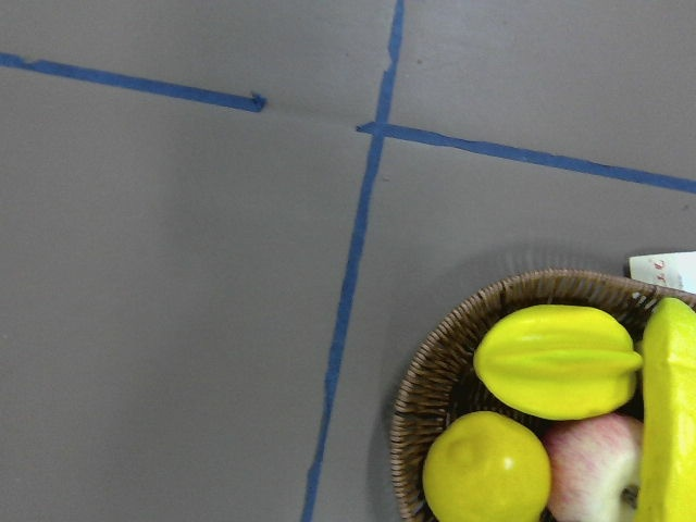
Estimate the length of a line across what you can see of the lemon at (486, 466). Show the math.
Physical size ≈ 7.5 cm
Endpoints: (424, 466), (549, 466)
Size in the image = 549 - 424 = 125 px
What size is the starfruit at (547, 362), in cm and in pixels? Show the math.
Physical size ≈ 10.1 cm
Endpoints: (474, 362), (641, 362)
Size in the image = 641 - 474 = 167 px
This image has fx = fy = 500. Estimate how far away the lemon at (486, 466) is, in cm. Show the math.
Distance = focal length · physical size / size in the image = 500 · 7.5 / 125 = 30.0 cm
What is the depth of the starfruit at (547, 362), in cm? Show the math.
Distance = focal length · physical size / size in the image = 500 · 10.1 / 167 = 30.2 cm
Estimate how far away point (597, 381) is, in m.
0.312
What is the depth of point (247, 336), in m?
0.366
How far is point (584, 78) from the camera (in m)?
0.391
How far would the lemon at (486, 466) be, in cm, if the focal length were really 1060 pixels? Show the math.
Distance = focal length · physical size / size in the image = 1060 · 7.5 / 125 = 63.6 cm
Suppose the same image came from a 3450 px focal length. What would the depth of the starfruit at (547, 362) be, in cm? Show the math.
Distance = focal length · physical size / size in the image = 3450 · 10.1 / 167 = 208.7 cm
